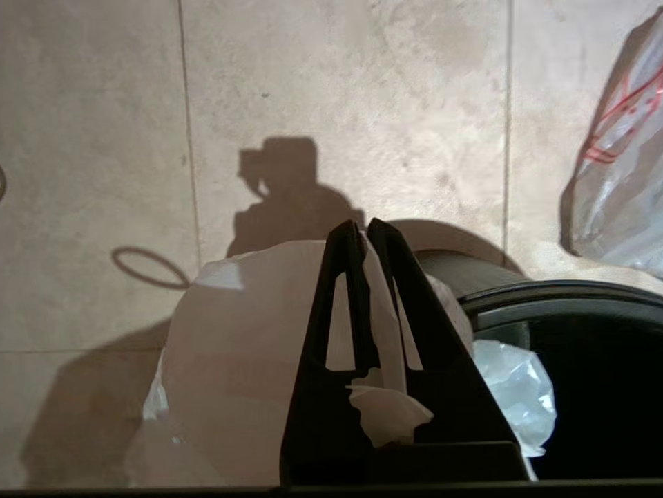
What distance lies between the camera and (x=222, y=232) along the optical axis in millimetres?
448

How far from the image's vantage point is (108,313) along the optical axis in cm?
46.7

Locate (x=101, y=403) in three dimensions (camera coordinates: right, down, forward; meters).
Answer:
(-0.251, 0.169, 0.481)

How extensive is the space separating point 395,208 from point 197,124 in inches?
8.05

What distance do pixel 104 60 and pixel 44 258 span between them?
206mm

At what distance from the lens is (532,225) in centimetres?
43.8

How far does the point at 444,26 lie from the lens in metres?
0.408

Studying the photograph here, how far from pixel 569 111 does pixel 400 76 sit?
0.523ft

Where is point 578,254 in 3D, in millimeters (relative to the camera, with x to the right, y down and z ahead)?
(234, 5, 432)

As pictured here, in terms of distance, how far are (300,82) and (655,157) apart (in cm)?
29.6

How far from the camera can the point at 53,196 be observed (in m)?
0.438

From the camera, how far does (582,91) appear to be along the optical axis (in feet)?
1.368

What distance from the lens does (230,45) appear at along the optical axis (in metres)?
0.411

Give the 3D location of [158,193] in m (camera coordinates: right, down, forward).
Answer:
(-0.170, -0.054, 0.438)

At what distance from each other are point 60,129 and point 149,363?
0.250 metres

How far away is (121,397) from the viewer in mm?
480

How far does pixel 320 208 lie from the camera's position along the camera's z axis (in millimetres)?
443

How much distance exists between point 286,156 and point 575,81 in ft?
0.901
